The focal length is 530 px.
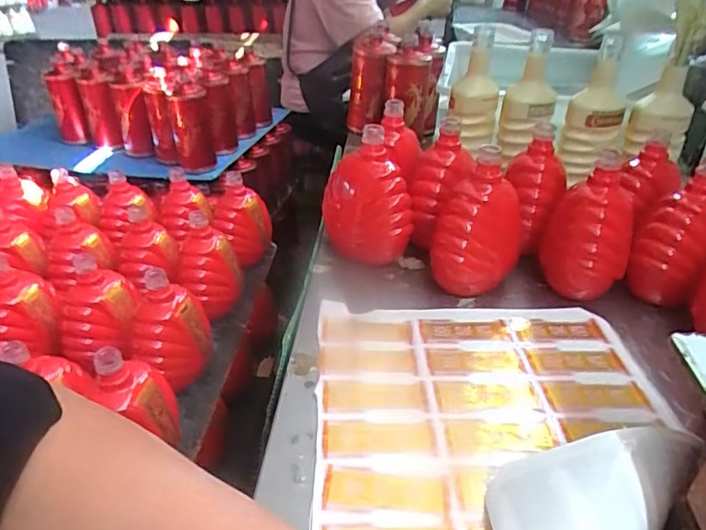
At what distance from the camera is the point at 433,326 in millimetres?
608

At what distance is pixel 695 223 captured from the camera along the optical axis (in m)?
0.582

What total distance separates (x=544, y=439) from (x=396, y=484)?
0.138 meters

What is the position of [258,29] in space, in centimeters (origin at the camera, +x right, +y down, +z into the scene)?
(-32.8, -82.0, 186.1)

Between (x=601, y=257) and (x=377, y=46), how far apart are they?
0.617 m

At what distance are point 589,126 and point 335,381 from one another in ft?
1.688

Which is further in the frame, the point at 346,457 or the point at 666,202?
the point at 666,202

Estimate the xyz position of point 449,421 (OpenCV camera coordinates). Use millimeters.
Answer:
(87, 141, 484)

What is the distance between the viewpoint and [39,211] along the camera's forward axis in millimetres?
984

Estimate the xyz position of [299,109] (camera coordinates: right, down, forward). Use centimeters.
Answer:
(-18.3, -52.6, 181.1)

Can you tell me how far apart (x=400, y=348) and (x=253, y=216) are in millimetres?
512

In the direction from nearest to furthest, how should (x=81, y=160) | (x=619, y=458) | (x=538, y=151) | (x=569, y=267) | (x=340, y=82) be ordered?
(x=619, y=458) → (x=569, y=267) → (x=538, y=151) → (x=81, y=160) → (x=340, y=82)

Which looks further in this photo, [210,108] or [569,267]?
[210,108]

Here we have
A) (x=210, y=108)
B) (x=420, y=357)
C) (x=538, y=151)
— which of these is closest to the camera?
(x=420, y=357)

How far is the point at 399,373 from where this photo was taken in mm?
537

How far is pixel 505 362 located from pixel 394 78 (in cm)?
64.9

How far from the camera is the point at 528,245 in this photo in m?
0.706

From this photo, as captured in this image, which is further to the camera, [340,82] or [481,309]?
[340,82]

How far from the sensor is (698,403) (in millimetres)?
504

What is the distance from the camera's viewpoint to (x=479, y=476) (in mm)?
428

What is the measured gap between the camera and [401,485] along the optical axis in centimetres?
42.0

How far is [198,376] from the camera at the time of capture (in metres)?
0.754

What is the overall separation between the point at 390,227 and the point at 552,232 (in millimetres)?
194
